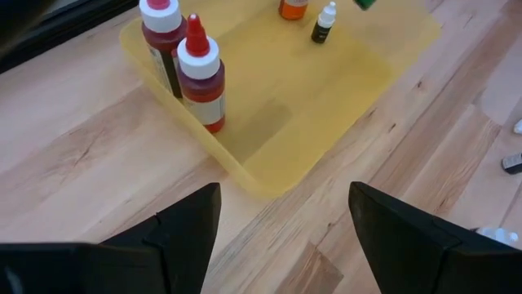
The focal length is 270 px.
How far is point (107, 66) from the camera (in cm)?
27.0
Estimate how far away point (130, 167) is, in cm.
23.4
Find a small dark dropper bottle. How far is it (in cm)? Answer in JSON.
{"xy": [327, 16], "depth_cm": 29.0}
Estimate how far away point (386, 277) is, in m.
0.081
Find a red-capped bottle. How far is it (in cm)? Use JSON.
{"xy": [201, 66], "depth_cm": 16.6}
